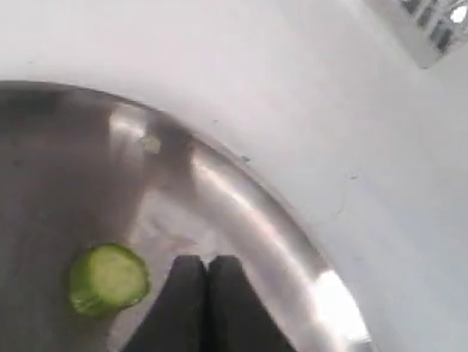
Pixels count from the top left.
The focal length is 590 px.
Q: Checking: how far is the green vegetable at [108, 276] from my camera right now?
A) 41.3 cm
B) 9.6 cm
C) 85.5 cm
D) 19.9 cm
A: D) 19.9 cm
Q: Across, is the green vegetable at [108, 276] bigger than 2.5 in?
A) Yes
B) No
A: B) No
